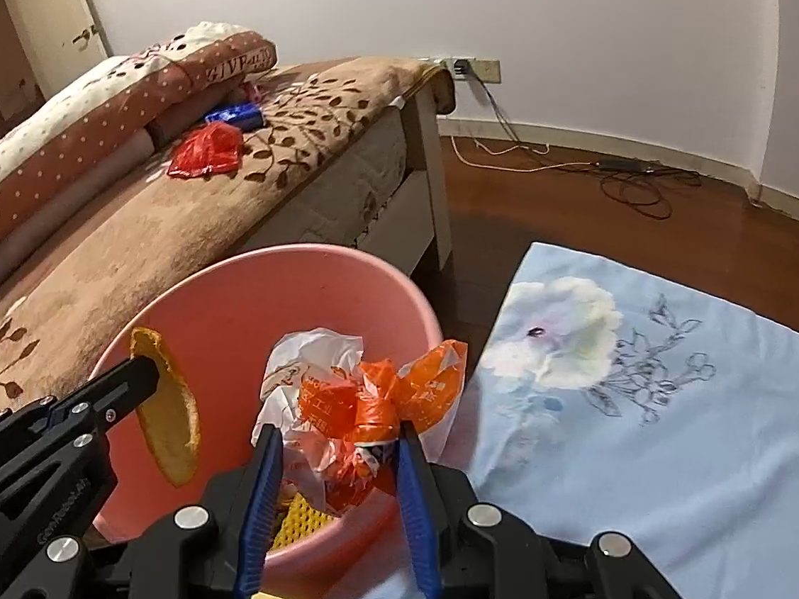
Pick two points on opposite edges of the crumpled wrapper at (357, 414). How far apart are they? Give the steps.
Physical span ≈ 4.4 cm
Opposite edges: (348, 507), (363, 356)
Apparent span = √((363 − 348)² + (507 − 356)²) = 152 px
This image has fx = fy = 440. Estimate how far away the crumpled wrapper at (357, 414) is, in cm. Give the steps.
Depth = focal length × physical span / apparent span = 440 × 4.4 / 152 = 12.7 cm
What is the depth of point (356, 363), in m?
0.13
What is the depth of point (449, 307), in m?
0.99
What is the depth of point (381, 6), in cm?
129.3
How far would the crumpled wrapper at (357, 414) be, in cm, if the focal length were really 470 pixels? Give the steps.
Depth = focal length × physical span / apparent span = 470 × 4.4 / 152 = 13.6 cm
